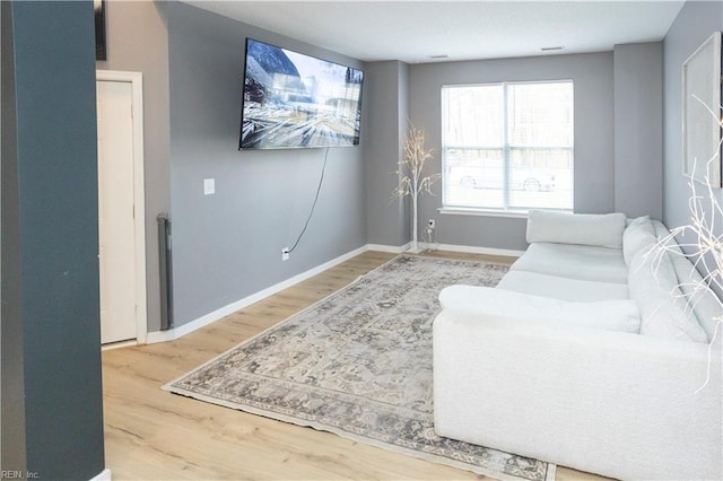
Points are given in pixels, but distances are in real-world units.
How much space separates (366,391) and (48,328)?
1.74 metres

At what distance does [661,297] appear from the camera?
2.55 m

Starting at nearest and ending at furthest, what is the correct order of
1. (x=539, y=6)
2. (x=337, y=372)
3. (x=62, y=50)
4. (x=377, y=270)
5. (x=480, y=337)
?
(x=62, y=50) → (x=480, y=337) → (x=337, y=372) → (x=539, y=6) → (x=377, y=270)

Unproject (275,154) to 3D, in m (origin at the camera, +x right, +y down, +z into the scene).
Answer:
(-0.82, -0.82, 5.21)

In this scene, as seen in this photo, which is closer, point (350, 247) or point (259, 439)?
point (259, 439)

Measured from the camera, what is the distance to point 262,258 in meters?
5.12

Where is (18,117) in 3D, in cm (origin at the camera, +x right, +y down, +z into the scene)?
(-119, -43, 190)

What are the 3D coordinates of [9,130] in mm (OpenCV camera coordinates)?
(-1227, -384, 1902)

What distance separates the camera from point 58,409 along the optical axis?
2.08m

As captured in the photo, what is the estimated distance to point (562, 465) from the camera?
2369 millimetres

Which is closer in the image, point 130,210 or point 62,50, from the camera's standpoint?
point 62,50

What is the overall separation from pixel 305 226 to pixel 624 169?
11.4 ft

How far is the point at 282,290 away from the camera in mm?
5414

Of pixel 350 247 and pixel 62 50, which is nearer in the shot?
pixel 62 50

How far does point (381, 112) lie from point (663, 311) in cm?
518

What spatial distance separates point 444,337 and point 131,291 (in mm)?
2540

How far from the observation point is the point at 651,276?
304 cm

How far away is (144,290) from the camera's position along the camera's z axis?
3.98 metres

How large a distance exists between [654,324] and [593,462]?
24.7 inches

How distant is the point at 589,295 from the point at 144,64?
135 inches

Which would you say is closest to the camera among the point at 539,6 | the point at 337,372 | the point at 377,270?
the point at 337,372

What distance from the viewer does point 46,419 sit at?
2.04m

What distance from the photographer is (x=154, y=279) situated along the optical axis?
4.01 meters
